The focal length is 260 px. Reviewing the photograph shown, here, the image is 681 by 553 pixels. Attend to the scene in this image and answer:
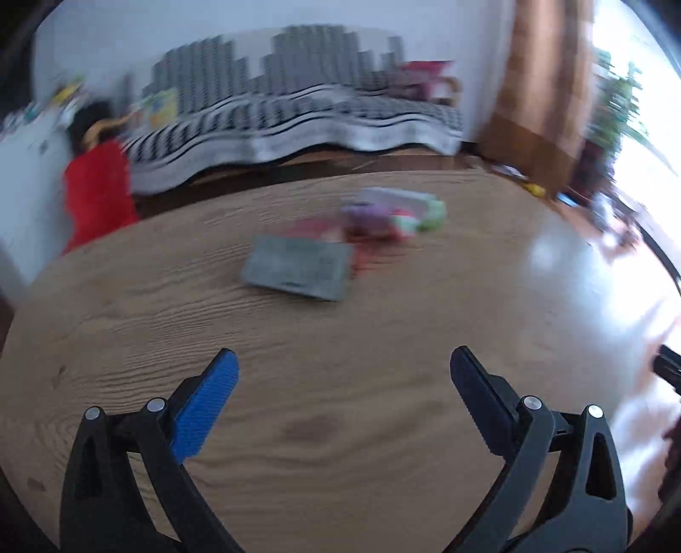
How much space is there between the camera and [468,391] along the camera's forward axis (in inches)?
3.42

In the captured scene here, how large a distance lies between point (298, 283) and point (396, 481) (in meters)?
0.192

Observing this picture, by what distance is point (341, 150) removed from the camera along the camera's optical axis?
3.014 ft

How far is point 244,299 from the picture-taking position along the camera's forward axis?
0.821 feet

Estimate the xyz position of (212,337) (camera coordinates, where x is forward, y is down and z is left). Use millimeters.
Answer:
(217, 57, 120)

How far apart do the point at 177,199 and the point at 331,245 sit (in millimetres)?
905

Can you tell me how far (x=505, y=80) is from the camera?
4.418 ft

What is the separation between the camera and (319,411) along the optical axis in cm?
17.7

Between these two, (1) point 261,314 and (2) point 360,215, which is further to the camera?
(2) point 360,215

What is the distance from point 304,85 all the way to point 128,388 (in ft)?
4.785

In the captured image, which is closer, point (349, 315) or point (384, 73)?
point (349, 315)

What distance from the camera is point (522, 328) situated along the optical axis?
0.743 ft

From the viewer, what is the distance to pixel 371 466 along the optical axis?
14.8 cm

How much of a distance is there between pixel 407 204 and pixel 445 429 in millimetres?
257

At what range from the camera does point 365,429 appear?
0.550 feet

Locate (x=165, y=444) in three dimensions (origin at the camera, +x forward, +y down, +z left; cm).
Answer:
(4.7, 4.5, 4.7)

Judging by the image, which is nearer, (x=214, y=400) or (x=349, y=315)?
(x=214, y=400)

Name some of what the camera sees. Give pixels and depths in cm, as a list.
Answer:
- black-and-white striped cover [298, 110]: 81.6 cm
- round wooden table [298, 404]: 18.0 cm
- grey flat packet [298, 267]: 25.0 cm
